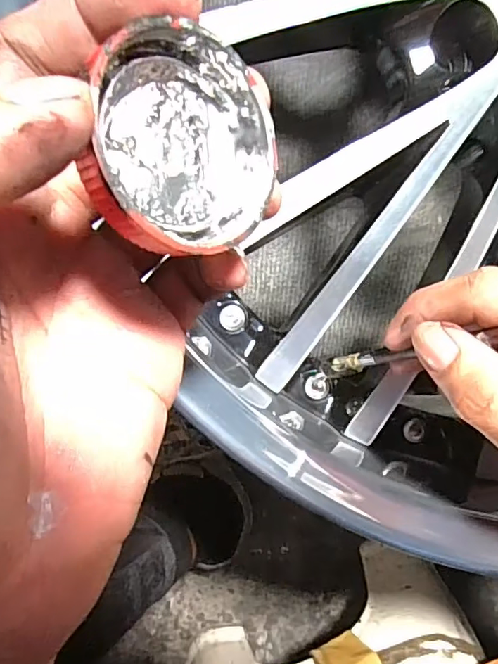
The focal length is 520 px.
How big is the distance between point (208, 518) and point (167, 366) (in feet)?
1.364

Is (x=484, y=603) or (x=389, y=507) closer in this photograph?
(x=389, y=507)

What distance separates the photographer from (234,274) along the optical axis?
5.32 inches

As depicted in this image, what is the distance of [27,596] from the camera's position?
10.3 centimetres

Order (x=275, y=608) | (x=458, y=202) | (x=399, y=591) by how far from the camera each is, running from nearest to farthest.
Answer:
1. (x=458, y=202)
2. (x=399, y=591)
3. (x=275, y=608)

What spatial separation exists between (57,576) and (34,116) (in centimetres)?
9.0

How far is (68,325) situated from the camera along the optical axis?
0.421 feet

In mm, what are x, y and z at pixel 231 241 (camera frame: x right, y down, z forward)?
(-4, -20, 113)

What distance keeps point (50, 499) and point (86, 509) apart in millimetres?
10

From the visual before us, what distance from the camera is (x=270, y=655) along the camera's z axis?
0.654 metres

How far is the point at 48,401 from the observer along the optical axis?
0.119 meters

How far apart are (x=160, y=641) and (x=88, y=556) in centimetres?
63.0

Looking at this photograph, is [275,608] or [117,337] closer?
[117,337]

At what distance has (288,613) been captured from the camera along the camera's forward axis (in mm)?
653

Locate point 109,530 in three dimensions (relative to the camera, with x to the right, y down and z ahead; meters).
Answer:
(-0.033, 0.047, 0.122)

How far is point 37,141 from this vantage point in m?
0.079

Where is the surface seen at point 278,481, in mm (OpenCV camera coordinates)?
(12, 60, 209)

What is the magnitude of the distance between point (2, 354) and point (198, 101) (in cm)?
6.8

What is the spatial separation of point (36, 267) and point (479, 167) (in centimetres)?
21.2

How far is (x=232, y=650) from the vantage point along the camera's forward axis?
1.963 ft

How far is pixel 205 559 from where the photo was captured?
51.6 cm

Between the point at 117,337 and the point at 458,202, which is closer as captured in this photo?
the point at 117,337

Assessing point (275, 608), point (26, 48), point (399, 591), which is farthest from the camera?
point (275, 608)
